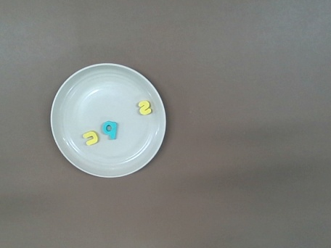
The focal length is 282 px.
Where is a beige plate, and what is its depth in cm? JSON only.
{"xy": [111, 84], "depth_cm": 48.5}
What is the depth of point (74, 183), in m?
0.541
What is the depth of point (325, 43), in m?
0.473
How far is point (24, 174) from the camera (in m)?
0.535
